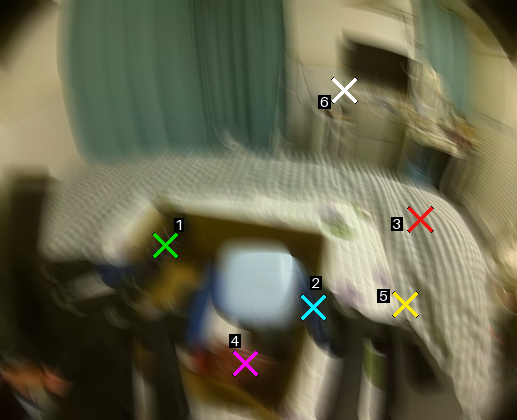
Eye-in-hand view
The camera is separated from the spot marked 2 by 84 mm.
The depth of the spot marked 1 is 183 mm.
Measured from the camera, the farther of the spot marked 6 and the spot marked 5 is the spot marked 6.
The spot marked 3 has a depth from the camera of 311 mm.
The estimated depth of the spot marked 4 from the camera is 174 mm.
